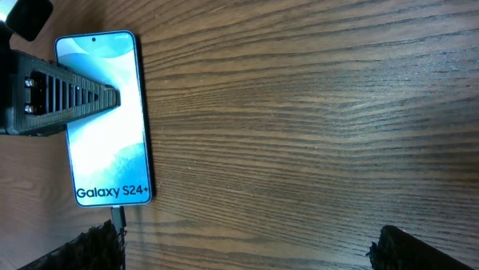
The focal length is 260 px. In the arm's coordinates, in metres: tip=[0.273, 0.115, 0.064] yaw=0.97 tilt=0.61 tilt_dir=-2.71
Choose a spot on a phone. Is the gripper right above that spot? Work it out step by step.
Phone: pixel (107, 136)
Where the gripper would land: (317, 186)
Gap right in the image ≈ -0.196 m
Gap up in the image ≈ 0.021 m
Image right, in the arm's axes = (cos(yaw), sin(yaw)) = (cos(0.97), sin(0.97)) = (0.565, 0.825)
Image up, in the arm's axes = (-sin(yaw), cos(yaw)) = (-0.825, 0.565)
Move = gap right · image right + gap up · image up = -0.196 · (0.565, 0.825) + 0.021 · (-0.825, 0.565) = (-0.128, -0.150) m
Target = tip + move = (0.273, 0.115) + (-0.128, -0.150) = (0.145, -0.035) m
Distance to move = √((-0.128)² + (-0.150)²) = 0.197 m
Lined up (within 0.02 m)? 0.197 ≥ 0.02, so no
